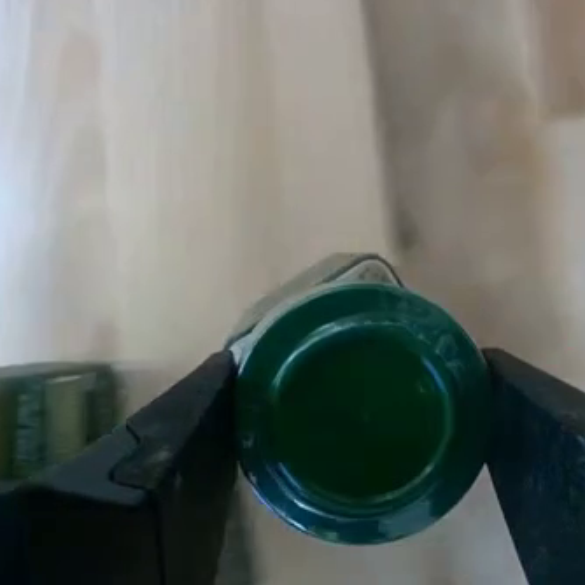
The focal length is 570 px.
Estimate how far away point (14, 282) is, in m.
0.27
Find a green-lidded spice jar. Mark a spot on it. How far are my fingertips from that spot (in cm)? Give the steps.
Where the fingertips would meet: pixel (365, 377), depth: about 11.0 cm
Green-lidded spice jar: pixel (358, 408), depth: about 8.9 cm
Ahead = object depth - fingertip depth = 8.9 - 11.0 = -2.1 cm
Right of the fingertips: about -0.3 cm
Down from the fingertips: about 0.2 cm
Straight-line distance = sqrt(ahead^2 + right^2 + down^2) = sqrt((-2.1)^2 + (-0.3)^2 + 0.2^2) = 2.1 cm
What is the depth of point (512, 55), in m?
0.26
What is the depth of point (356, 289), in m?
0.09
